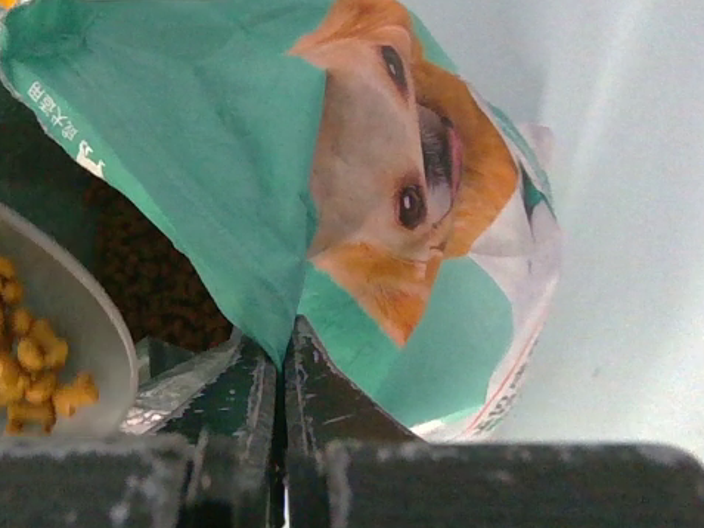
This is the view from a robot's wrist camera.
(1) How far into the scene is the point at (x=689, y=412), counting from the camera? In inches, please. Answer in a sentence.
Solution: In this image, the depth of the point at (x=689, y=412) is roughly 19.4in.
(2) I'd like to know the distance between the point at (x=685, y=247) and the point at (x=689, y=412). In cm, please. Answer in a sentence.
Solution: A string stretched from the point at (x=685, y=247) to the point at (x=689, y=412) would measure 12.1cm.
